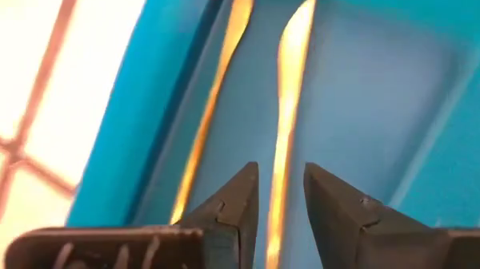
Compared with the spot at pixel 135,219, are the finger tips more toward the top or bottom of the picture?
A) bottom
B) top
B
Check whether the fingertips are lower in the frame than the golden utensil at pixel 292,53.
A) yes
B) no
A
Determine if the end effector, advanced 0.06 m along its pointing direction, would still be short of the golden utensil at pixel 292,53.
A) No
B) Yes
B
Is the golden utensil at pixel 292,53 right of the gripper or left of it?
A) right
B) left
A
